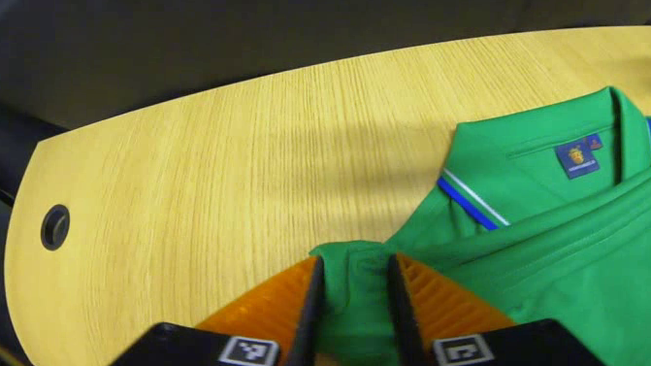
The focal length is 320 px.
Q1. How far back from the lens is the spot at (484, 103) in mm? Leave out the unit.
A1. 191

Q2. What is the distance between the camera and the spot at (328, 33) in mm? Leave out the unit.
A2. 212

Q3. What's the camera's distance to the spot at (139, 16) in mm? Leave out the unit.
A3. 171

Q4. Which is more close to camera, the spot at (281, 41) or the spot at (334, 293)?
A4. spot at (334, 293)

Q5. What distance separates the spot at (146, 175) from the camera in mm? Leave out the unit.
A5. 218

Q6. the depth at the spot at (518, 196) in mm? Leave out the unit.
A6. 148

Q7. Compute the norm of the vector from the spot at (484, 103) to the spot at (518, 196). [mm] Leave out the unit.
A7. 85

